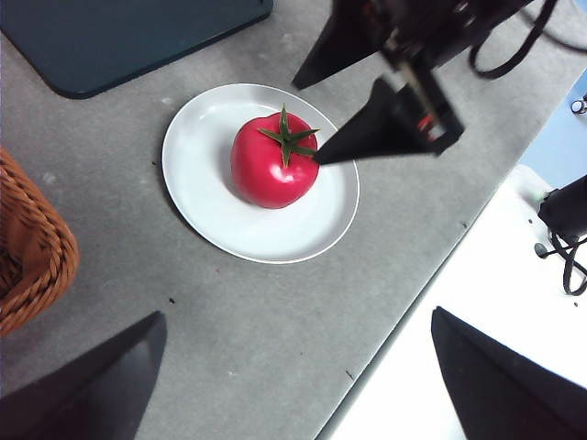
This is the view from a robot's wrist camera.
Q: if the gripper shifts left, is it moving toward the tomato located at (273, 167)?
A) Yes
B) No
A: A)
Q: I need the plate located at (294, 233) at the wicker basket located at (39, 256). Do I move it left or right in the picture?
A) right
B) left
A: B)
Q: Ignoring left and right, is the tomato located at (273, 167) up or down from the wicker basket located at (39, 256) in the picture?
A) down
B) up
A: B)
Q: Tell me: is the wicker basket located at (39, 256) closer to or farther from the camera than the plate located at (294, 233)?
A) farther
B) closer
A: B)
